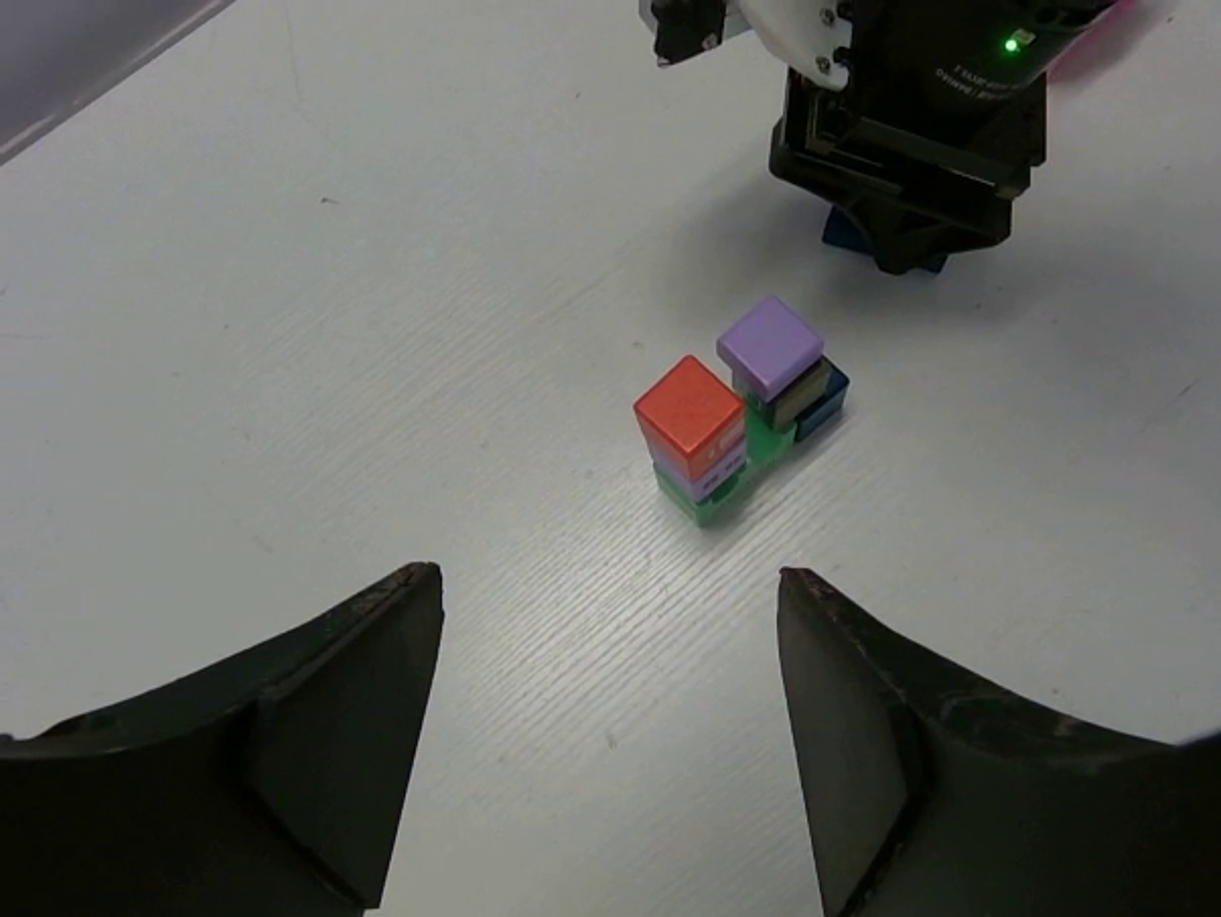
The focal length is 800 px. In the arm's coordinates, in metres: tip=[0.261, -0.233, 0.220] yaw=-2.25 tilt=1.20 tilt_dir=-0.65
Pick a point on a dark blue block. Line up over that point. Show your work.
Dark blue block: at (826, 406)
Going straight down, the gripper lands at: (664, 683)
Offset right in the picture ≈ 0.074 m
Offset up in the picture ≈ 0.116 m
Picture right, in the arm's axes = (cos(yaw), sin(yaw)) = (cos(-2.25), sin(-2.25)) = (-0.628, -0.778)
Picture up, in the arm's axes = (-sin(yaw), cos(yaw)) = (0.778, -0.628)
Move = offset right * picture right + offset up * picture up = 0.074 * (-0.628, -0.778) + 0.116 * (0.778, -0.628) = (0.044, -0.130) m
Target = tip + move = (0.261, -0.233) + (0.044, -0.130) = (0.305, -0.363) m
Length of the move = sqrt(0.044^2 + (-0.130)^2) = 0.137 m
Lined up before moving (within 0.02 m)? 0.137 >= 0.02, so no
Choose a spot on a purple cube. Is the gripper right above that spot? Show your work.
Purple cube: at (767, 345)
Going straight down, the gripper lands at: (664, 683)
Offset right in the picture ≈ 0.046 m
Offset up in the picture ≈ 0.120 m
Picture right, in the arm's axes = (cos(yaw), sin(yaw)) = (cos(-2.25), sin(-2.25)) = (-0.628, -0.778)
Picture up, in the arm's axes = (-sin(yaw), cos(yaw)) = (0.778, -0.628)
Move = offset right * picture right + offset up * picture up = 0.046 * (-0.628, -0.778) + 0.120 * (0.778, -0.628) = (0.064, -0.111) m
Target = tip + move = (0.261, -0.233) + (0.064, -0.111) = (0.325, -0.344) m
Length of the move = sqrt(0.064^2 + (-0.111)^2) = 0.128 m
Lined up (within 0.02 m)? 0.128 >= 0.02, so no
